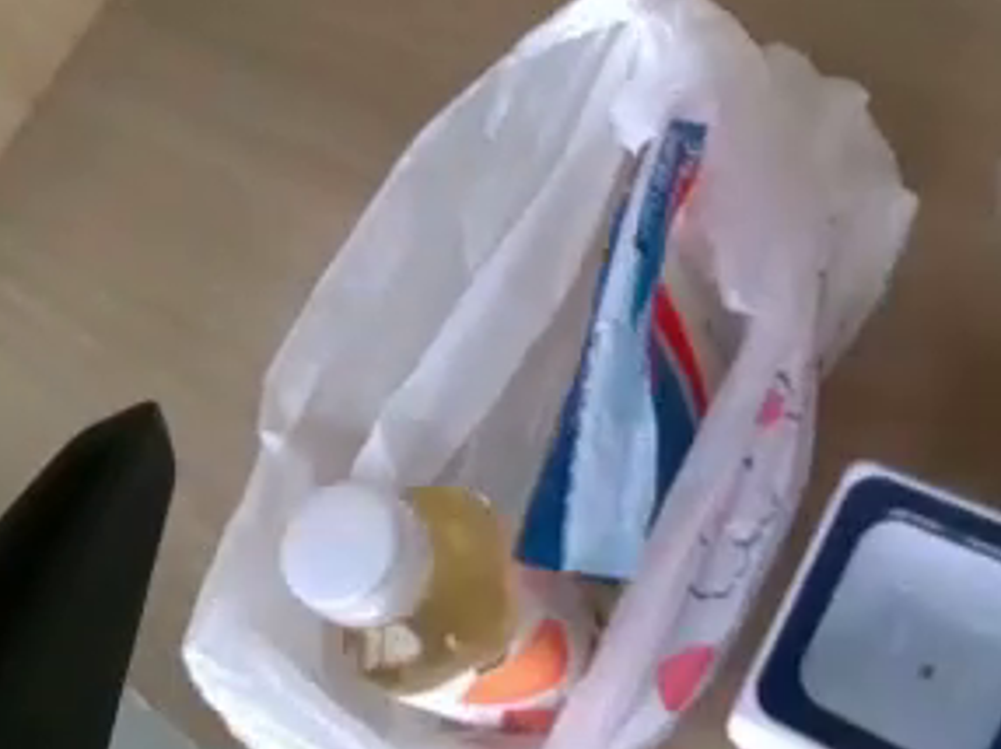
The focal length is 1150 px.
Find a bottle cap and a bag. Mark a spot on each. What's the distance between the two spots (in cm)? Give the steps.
Bottle cap: at (358, 540), depth ~ 32.7 cm
Bag: at (428, 358), depth ~ 49.3 cm
Gap in the image plane ~ 7.2 cm
Depth gap = 49.3 - 32.7 = 16.6 cm
Total distance = sqrt(gap in the image plane**2 + depth gap**2) = sqrt(7.2**2 + 16.6**2) = 18.1 cm
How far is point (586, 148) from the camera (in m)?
0.467
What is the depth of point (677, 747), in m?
0.447
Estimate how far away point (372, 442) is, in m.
0.503
